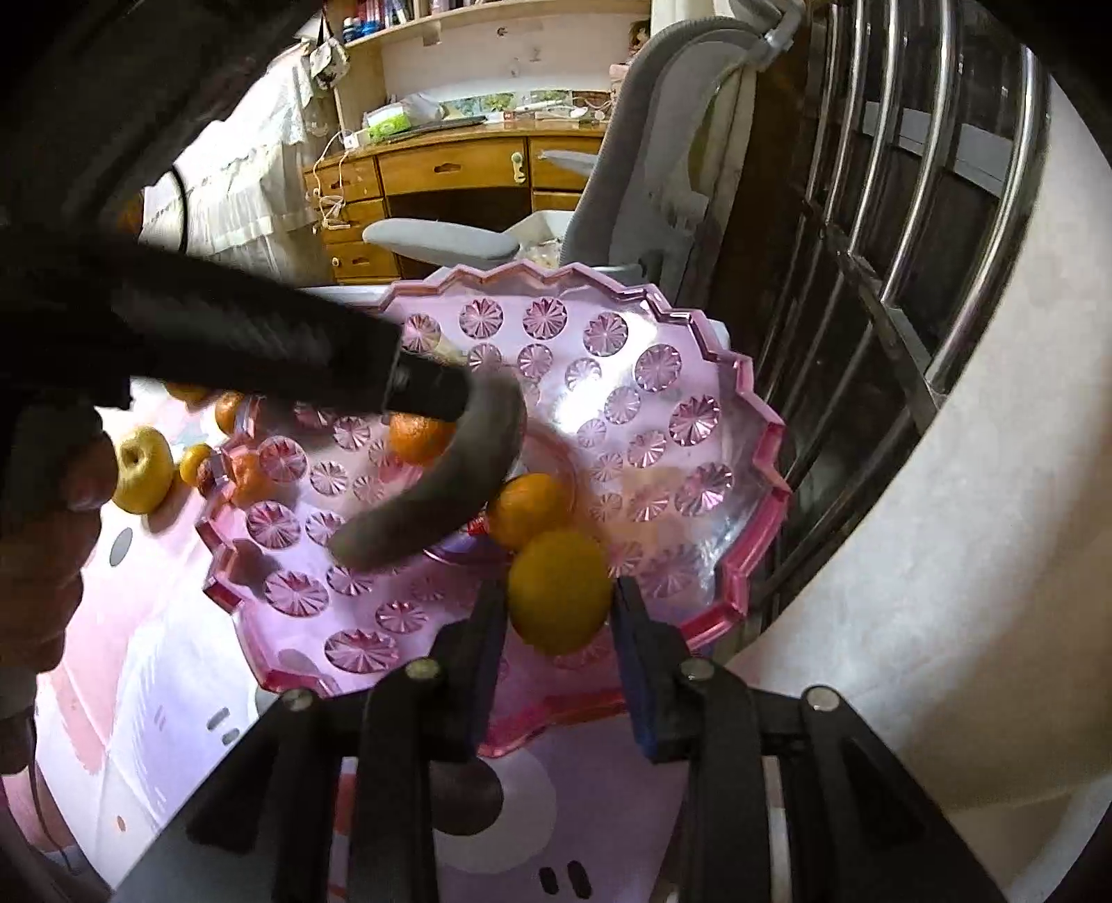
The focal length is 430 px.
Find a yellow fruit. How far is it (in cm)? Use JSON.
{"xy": [557, 597], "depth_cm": 10.6}
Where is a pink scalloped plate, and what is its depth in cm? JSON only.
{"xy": [650, 421], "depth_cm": 23.0}
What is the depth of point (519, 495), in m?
0.19
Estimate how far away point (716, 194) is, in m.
0.62
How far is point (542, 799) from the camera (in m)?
0.14
